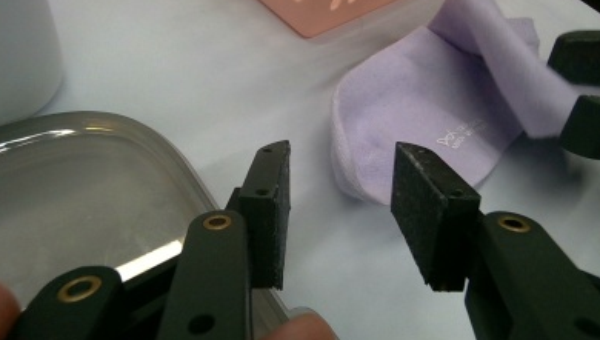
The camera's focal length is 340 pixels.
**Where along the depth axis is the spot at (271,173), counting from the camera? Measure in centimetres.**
8.1 centimetres from the camera.

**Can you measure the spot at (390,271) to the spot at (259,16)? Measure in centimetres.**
I'd say 14.5 centimetres.

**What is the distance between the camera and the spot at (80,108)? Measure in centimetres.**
Approximately 12.7 centimetres.

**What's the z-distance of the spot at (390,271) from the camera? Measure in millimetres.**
It's roughly 125 millimetres from the lens.

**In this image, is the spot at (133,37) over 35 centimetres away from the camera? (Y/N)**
N.

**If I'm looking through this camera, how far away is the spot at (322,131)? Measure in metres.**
Somewhere near 0.151 metres.

